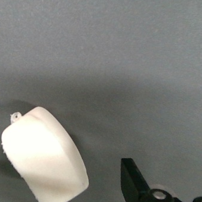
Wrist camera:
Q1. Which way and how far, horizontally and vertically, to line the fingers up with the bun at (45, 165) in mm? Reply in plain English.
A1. 4 mm to the left and 19 mm up, roughly.

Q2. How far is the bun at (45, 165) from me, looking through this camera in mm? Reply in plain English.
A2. 133 mm.

